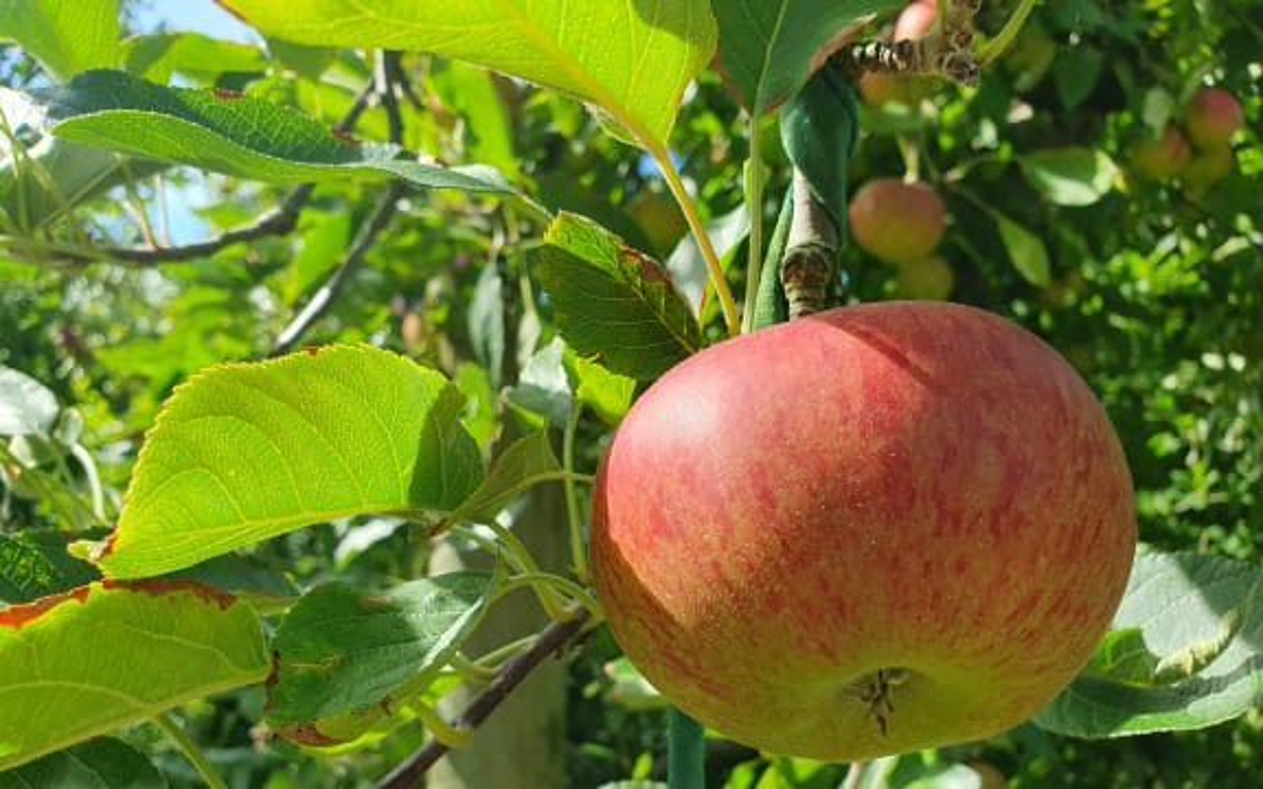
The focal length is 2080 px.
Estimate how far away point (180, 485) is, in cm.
33.3
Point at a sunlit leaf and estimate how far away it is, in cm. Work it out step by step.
Pixel: (288, 456)
Endpoints: (99, 549), (459, 404)
Size in pixels = √((459 - 99)² + (549 - 404)²) = 388 px
Physical size ≈ 6.4 cm
Depth = focal length × physical size / size in pixels = 2080 × 6.4 / 388 = 34.3 cm
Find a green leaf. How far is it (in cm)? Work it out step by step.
Pixel: (235, 136)
Endpoints: (55, 101), (511, 189)
Size in pixels = √((511 - 55)² + (189 - 101)²) = 464 px
Physical size ≈ 7.9 cm
Depth = focal length × physical size / size in pixels = 2080 × 7.9 / 464 = 35.4 cm
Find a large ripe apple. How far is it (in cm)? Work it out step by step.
Pixel: (865, 531)
Endpoints: (593, 566), (1128, 496)
Size in pixels = √((1128 - 593)² + (566 - 496)²) = 540 px
Physical size ≈ 8.3 cm
Depth = focal length × physical size / size in pixels = 2080 × 8.3 / 540 = 32.0 cm
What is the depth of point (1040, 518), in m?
0.314
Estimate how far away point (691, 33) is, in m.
0.353
